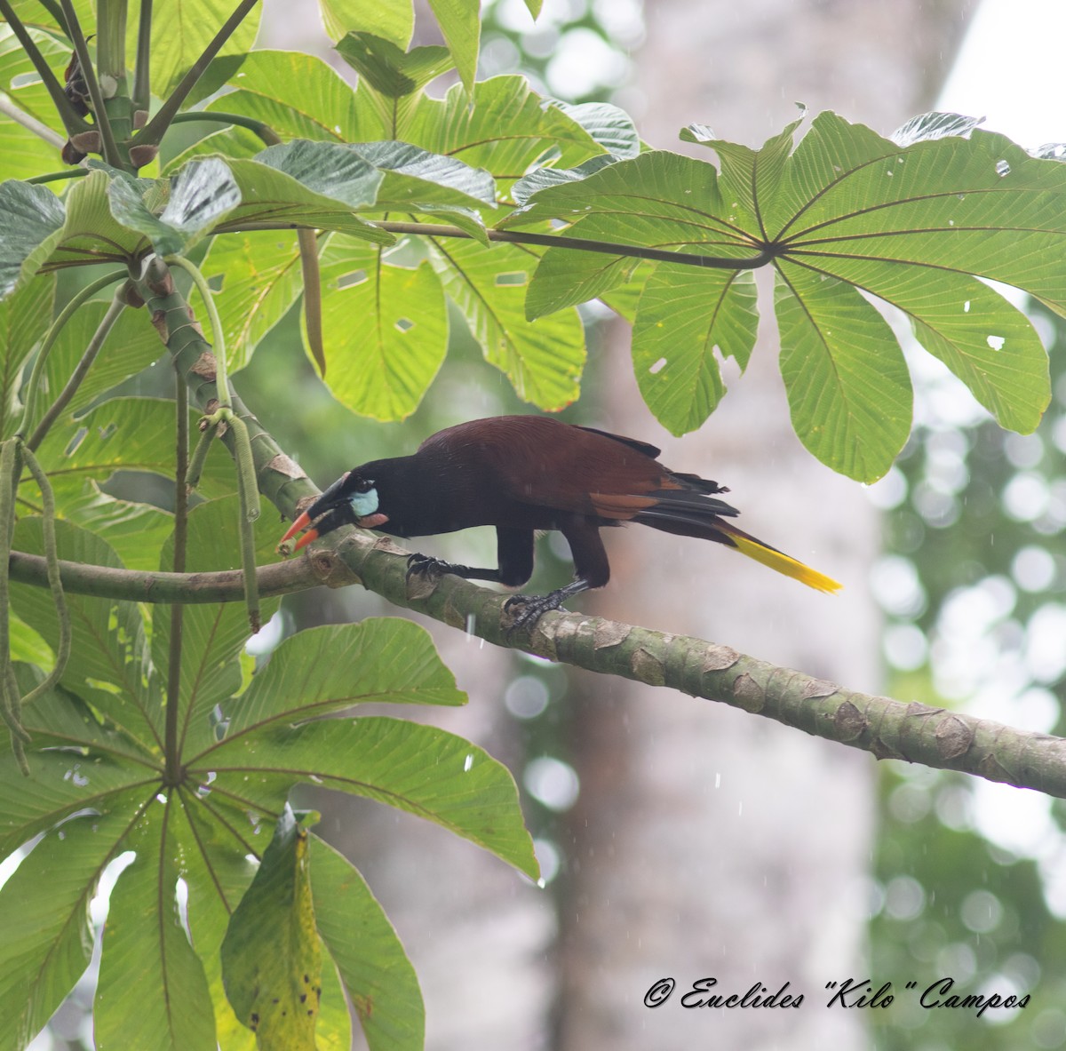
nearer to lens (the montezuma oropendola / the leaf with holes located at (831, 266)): The leaf with holes
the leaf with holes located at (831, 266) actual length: 0.39 m
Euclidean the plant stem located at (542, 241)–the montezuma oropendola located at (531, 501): 0.32 m
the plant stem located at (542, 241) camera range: 1.22 m
